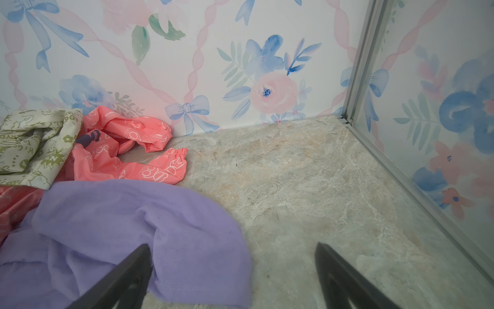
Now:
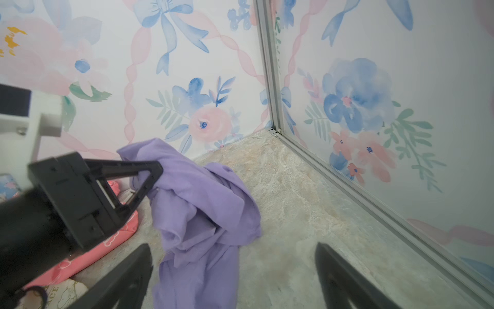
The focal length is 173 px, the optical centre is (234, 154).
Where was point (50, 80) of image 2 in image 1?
[133, 6]
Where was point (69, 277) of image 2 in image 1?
hidden
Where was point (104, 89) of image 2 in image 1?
[180, 27]
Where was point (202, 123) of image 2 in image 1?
[266, 91]
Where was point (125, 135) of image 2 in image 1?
[188, 83]
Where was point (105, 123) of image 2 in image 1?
[172, 66]
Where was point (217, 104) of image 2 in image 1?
[288, 72]
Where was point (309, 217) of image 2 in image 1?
[380, 234]
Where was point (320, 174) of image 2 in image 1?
[403, 189]
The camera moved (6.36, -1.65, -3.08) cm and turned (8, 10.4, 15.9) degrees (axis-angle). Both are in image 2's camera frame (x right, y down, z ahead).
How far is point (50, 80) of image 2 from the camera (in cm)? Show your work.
Same point in image 1: (133, 6)
Lens distortion: small, but non-square pixels can throw off triangulation
Depth ≈ 41.5 cm
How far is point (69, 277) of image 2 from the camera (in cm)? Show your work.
Same point in image 1: hidden, so can't triangulate
Depth ≈ 36.1 cm
